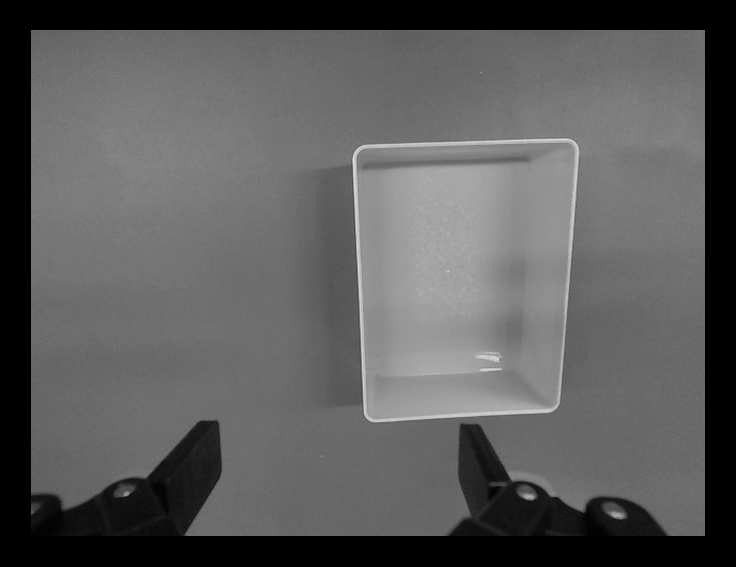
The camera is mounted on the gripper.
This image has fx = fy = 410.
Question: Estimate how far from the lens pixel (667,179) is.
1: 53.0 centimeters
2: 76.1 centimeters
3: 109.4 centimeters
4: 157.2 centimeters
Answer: 1: 53.0 centimeters

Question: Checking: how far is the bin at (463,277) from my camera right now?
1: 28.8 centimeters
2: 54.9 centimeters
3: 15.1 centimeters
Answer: 2: 54.9 centimeters

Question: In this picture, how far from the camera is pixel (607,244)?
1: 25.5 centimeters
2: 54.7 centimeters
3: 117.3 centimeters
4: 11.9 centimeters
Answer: 2: 54.7 centimeters

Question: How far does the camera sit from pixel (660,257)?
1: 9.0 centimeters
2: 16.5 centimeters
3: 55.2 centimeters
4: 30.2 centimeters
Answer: 3: 55.2 centimeters

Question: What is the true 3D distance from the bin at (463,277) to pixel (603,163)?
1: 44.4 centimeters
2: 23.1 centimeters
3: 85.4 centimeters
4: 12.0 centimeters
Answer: 2: 23.1 centimeters

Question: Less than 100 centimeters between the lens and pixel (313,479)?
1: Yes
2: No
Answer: 1: Yes

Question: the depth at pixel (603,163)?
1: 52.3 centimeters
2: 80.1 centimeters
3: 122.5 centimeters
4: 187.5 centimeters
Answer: 1: 52.3 centimeters

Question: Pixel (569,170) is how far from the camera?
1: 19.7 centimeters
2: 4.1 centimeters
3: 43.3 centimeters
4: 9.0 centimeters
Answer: 3: 43.3 centimeters

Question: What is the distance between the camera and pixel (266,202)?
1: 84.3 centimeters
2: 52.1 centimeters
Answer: 2: 52.1 centimeters

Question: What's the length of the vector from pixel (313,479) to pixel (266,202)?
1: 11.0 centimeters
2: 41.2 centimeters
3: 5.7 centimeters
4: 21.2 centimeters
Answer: 2: 41.2 centimeters

